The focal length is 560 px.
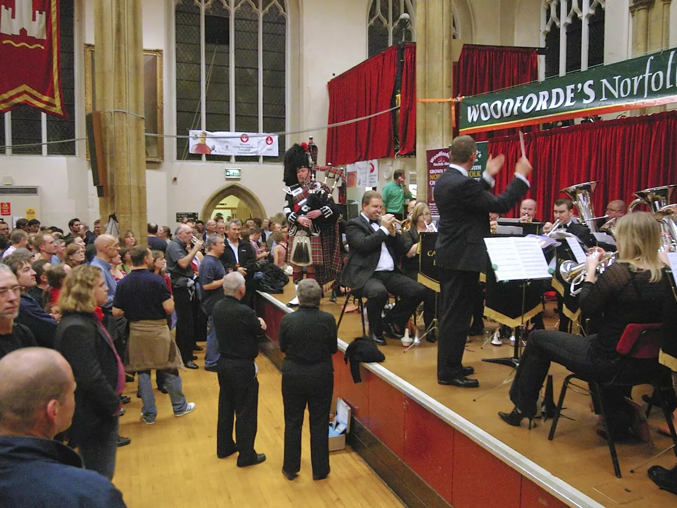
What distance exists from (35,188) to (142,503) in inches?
455

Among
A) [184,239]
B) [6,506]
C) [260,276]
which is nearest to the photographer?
[6,506]

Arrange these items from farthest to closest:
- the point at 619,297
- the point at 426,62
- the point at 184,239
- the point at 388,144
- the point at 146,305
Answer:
the point at 388,144
the point at 426,62
the point at 184,239
the point at 146,305
the point at 619,297

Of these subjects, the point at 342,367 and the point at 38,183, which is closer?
the point at 342,367

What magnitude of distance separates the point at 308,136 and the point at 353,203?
4.78 m

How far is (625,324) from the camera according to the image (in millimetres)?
2871

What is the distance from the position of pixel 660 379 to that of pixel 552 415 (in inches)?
26.8

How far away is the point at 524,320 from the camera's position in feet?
13.9

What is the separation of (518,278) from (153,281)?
3.04 meters

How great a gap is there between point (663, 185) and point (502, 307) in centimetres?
495

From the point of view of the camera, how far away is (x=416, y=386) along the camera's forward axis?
4042 mm

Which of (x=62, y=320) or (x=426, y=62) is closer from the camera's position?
(x=62, y=320)

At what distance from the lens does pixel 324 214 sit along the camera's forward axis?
21.6 feet

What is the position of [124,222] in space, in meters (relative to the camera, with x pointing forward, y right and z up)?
(9.84, -3.83, 0.57)

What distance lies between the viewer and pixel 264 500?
396 centimetres

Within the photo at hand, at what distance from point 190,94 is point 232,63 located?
1448 mm

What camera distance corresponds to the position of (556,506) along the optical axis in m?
2.56

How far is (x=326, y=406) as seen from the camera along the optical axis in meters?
4.25

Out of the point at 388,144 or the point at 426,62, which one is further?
the point at 388,144

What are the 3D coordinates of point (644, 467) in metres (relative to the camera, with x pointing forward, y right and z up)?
(2.86, 1.54, -1.08)

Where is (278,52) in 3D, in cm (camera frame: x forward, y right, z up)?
(1536, -165, 557)

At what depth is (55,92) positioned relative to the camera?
984cm

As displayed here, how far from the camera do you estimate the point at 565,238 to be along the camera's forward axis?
13.2 feet
